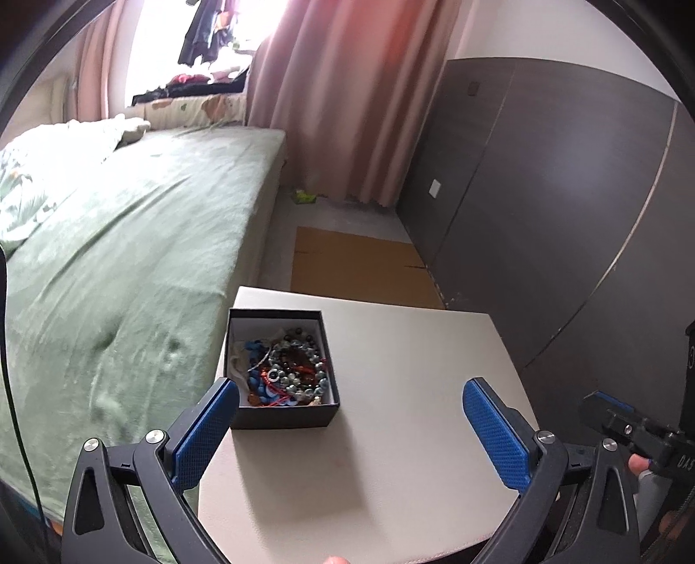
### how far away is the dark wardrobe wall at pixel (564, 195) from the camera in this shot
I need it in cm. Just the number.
54.5

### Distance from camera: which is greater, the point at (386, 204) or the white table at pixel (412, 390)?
point at (386, 204)

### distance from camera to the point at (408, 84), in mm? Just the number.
1118

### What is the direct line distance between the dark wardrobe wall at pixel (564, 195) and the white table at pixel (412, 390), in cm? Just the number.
72.9

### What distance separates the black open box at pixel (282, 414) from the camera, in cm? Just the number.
21.5

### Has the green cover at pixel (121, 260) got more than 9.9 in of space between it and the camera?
Yes.

